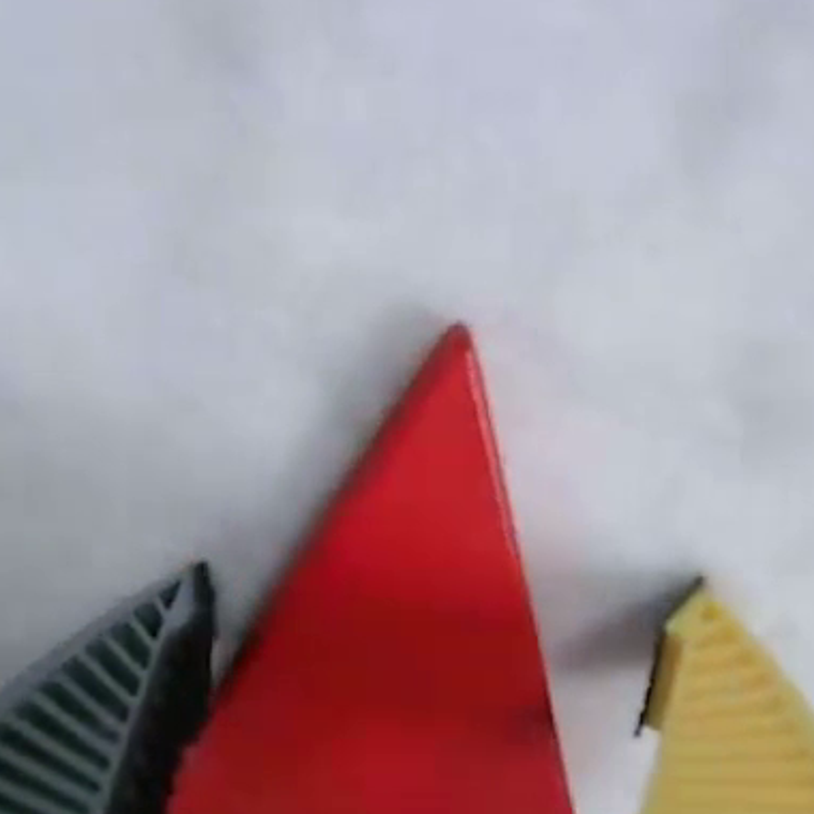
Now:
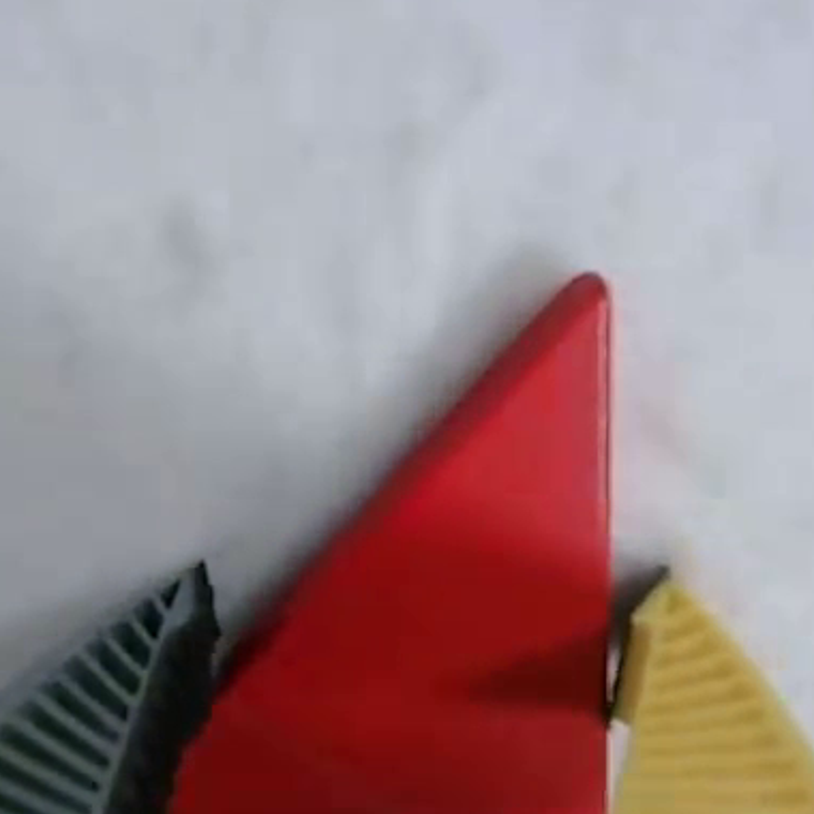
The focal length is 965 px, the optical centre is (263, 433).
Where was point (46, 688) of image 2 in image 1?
on the gripper
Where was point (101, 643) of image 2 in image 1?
on the gripper
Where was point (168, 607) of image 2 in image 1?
on the gripper
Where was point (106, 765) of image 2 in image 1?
on the gripper
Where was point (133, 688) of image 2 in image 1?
on the gripper
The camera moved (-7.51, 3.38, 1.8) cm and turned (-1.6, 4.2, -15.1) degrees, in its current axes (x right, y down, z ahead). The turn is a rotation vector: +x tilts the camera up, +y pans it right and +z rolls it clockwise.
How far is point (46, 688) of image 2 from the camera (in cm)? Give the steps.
Same point in image 1: it moves with the camera, so can't triangulate
Depth by eye ~ 10.1 cm
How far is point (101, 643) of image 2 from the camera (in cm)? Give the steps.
Same point in image 1: it moves with the camera, so can't triangulate
Depth by eye ~ 10.9 cm
